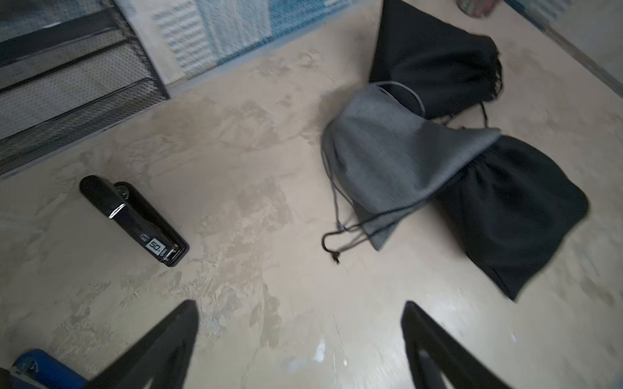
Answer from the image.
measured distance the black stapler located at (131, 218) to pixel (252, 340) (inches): 8
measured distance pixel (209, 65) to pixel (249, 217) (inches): 12
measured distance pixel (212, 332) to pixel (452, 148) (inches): 15
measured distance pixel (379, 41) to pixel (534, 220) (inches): 13
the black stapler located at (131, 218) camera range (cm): 28
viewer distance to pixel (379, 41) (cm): 37
